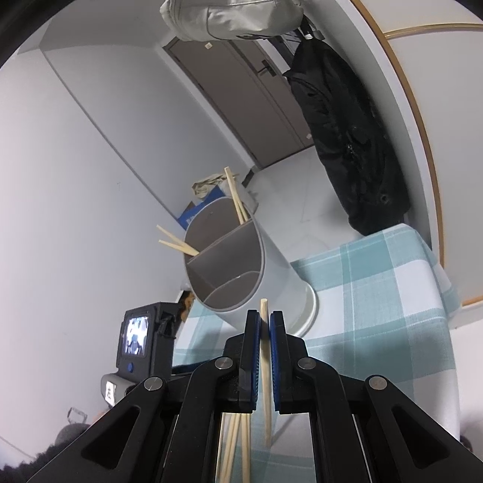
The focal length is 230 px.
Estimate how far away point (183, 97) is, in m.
1.823
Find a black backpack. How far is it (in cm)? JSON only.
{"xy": [355, 149], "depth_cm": 35.3}
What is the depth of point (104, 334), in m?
0.877
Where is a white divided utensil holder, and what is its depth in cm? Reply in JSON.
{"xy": [239, 267], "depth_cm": 27.7}
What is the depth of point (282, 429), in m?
0.197
